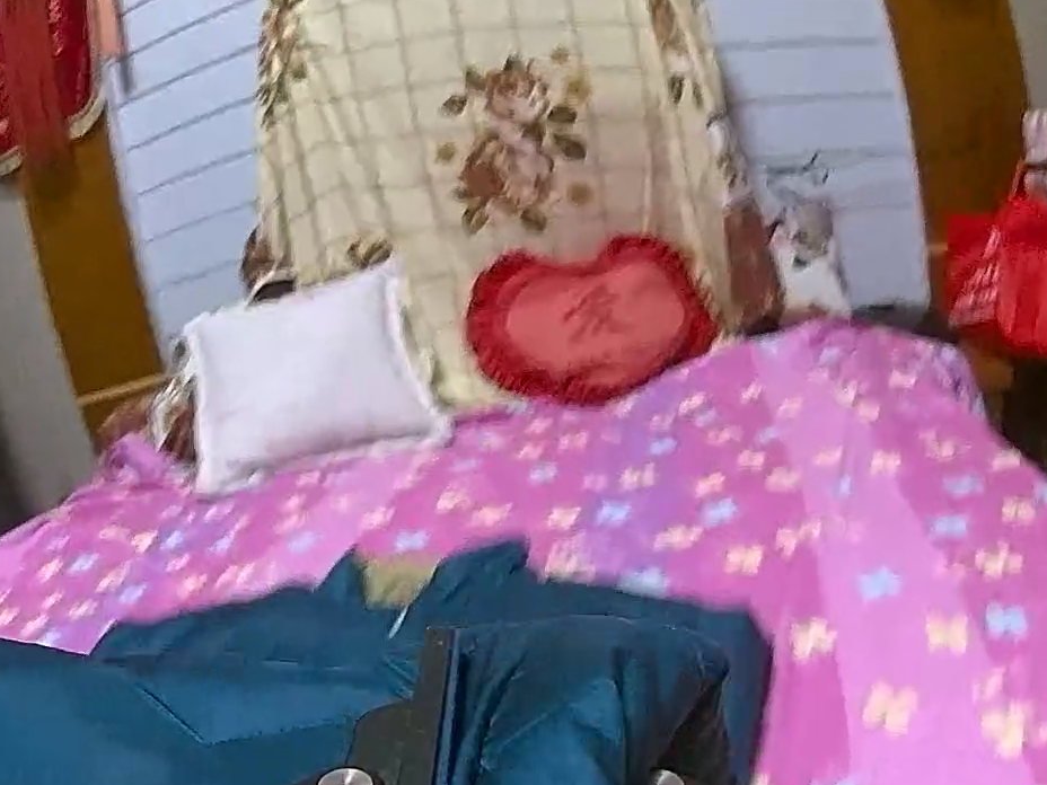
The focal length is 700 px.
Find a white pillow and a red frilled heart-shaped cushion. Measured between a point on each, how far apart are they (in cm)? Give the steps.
White pillow: at (311, 372), depth ≈ 114.4 cm
Red frilled heart-shaped cushion: at (556, 332), depth ≈ 125.5 cm
Gap in the image plane ≈ 43.3 cm
Depth gap = 125.5 − 114.4 = 11.1 cm
Total distance = √(gap in the image plane² + depth gap²) = √(43.3² + 11.1²) = 44.7 cm
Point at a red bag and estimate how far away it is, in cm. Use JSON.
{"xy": [1008, 261], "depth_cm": 95.0}
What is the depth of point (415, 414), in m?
1.142
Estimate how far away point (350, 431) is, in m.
1.117
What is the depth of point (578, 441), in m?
0.953
